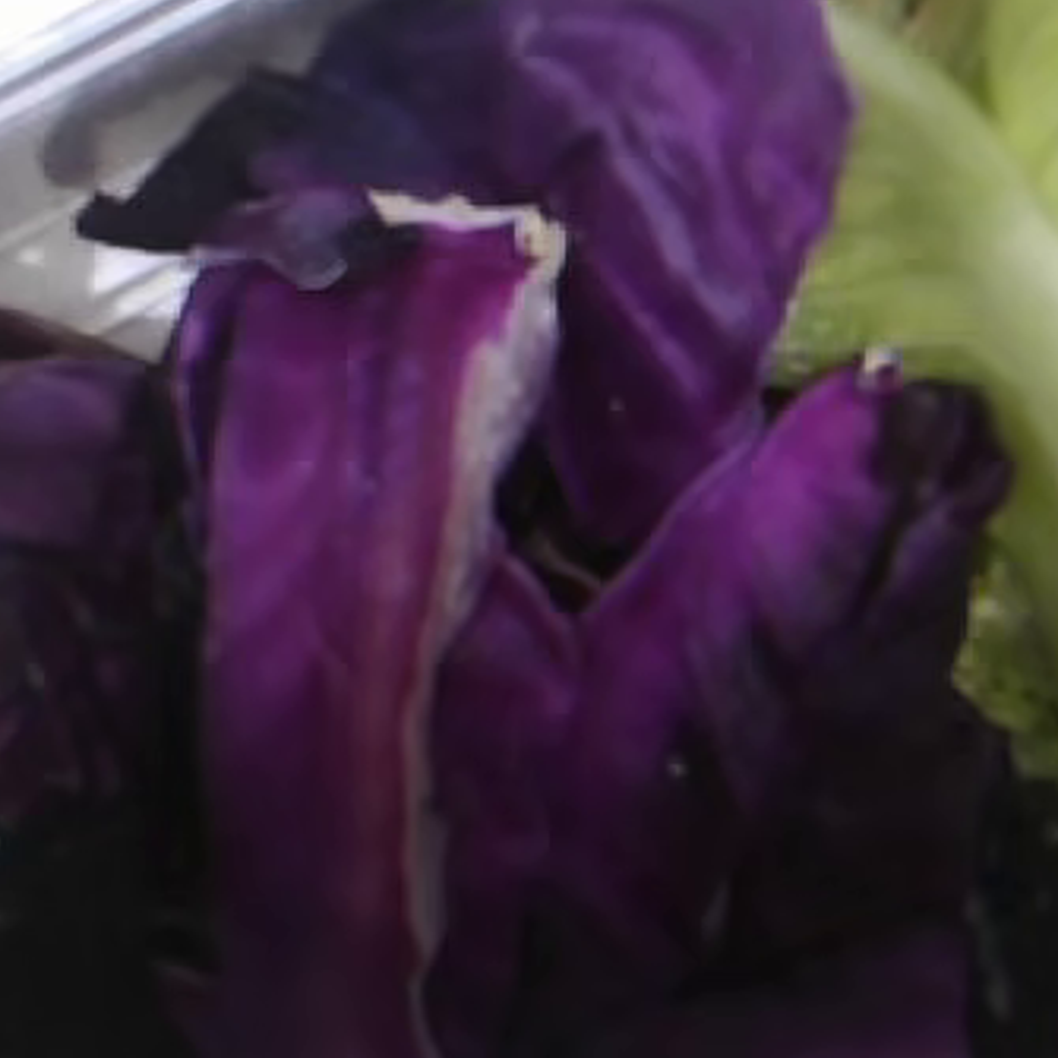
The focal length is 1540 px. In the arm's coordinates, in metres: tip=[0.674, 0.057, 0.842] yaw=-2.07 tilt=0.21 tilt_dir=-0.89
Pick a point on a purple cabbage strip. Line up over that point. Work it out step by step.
Purple cabbage strip: pixel (377, 393)
Spot straight below the gripper: (550, 835)
Error right in the picture ≈ -0.014 m
Error up in the picture ≈ 0.038 m
Picture right, in the arm's axes = (cos(yaw), sin(yaw)) = (cos(-2.07), sin(-2.07)) = (-0.479, -0.878)
Picture up, in the arm's axes = (-sin(yaw), cos(yaw)) = (0.878, -0.479)
Move = error right × picture right + error up × picture up = -0.014 × (-0.479, -0.878) + 0.038 × (0.878, -0.479) = (0.040, -0.006) m
Goal = tip + move = (0.674, 0.057) + (0.040, -0.006) = (0.714, 0.051) m
Distance to move = √(0.040² + (-0.006)²) = 0.040 m
Already lined up (within 0.02 m)? 0.040 ≥ 0.02, so no
